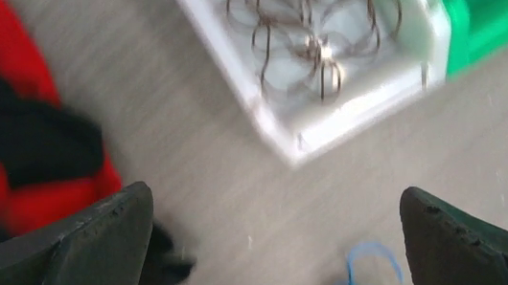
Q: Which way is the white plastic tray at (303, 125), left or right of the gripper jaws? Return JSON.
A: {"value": "right"}
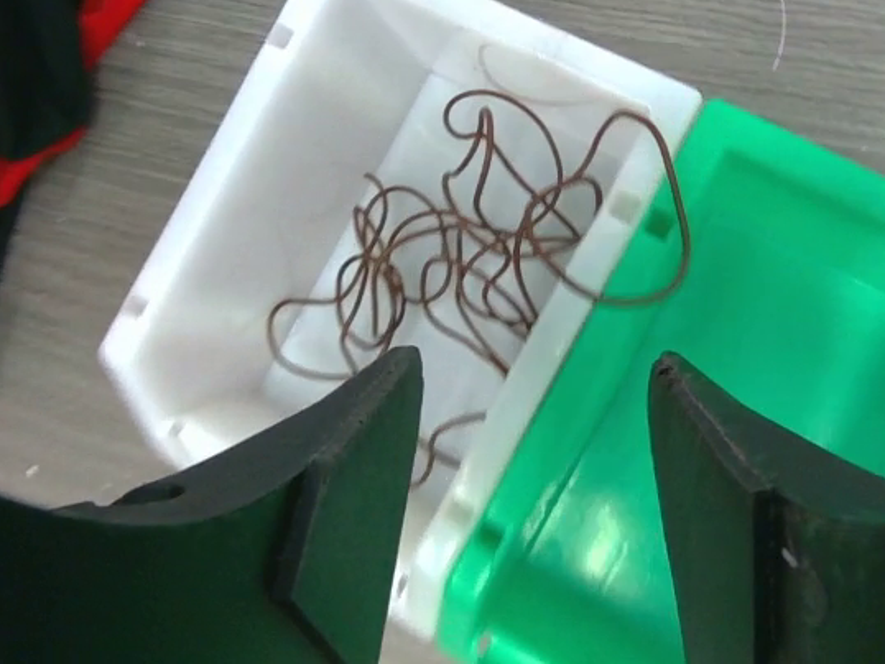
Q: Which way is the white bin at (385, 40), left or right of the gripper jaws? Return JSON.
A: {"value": "left"}
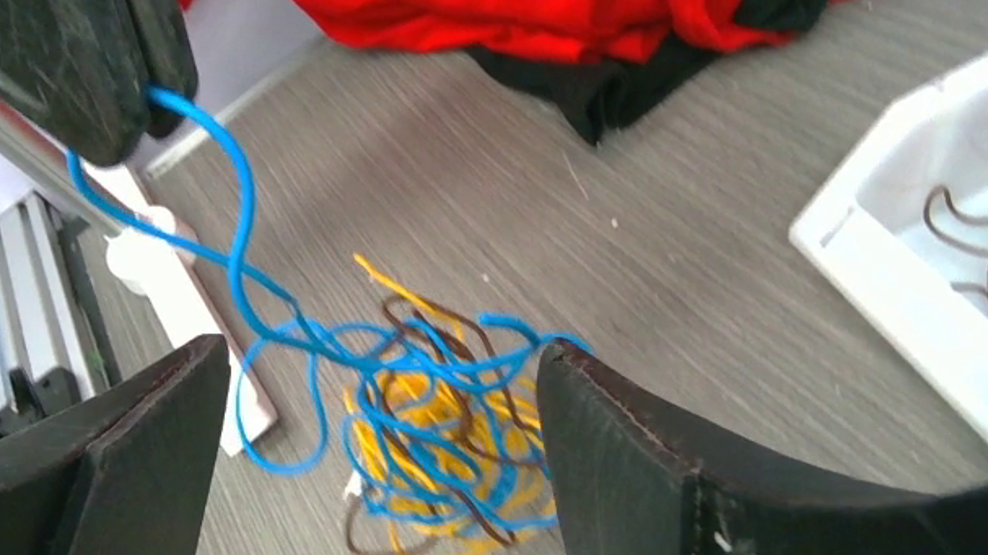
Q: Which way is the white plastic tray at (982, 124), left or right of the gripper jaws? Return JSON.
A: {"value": "right"}
